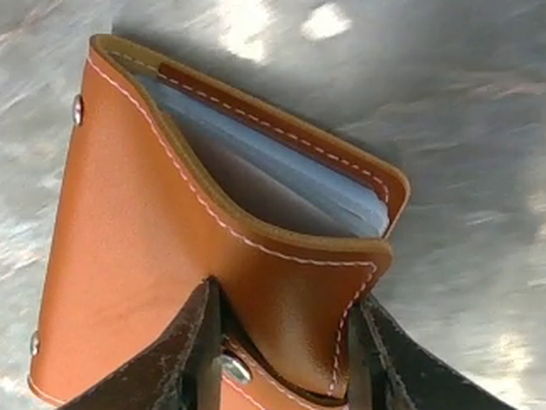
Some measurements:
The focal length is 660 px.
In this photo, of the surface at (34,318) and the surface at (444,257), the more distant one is the surface at (34,318).
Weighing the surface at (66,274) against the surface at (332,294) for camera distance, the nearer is the surface at (332,294).
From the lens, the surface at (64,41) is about 14.6 centimetres away.
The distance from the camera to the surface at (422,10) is 12.2 centimetres.
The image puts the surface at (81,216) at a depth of 15.1 centimetres.
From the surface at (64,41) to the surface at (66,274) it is 5.5 centimetres.
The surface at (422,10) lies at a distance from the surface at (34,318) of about 13.6 centimetres.
